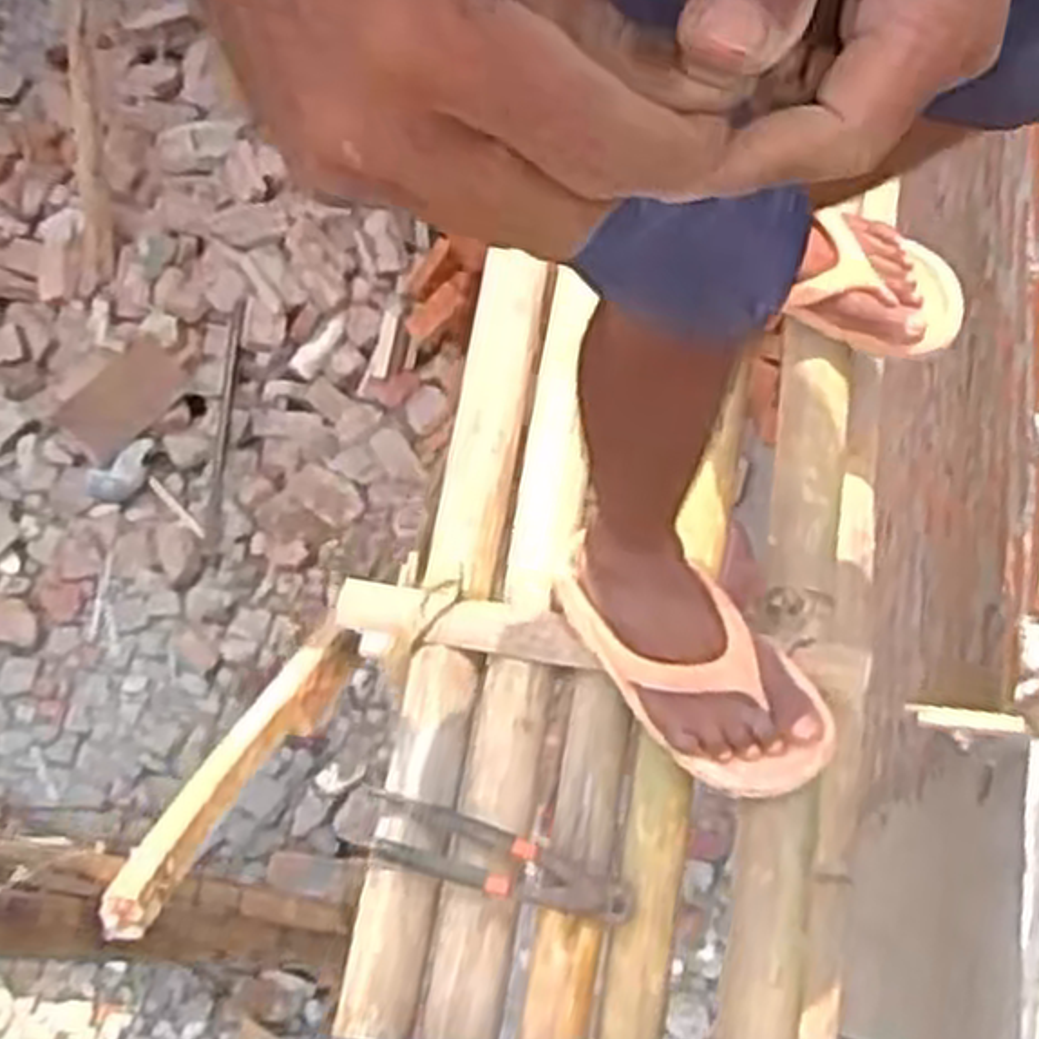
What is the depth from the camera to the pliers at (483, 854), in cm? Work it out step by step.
Opposite edges: (341, 838), (624, 916)
Actual span across the line of sight ≈ 21.5 cm
Span in pixels = √((624 - 341)² + (916 - 838)²) = 294 px
Focal length ≈ 1340 px
Depth = focal length · actual span / span in pixels = 1340 · 21.5 / 294 = 98.0 cm
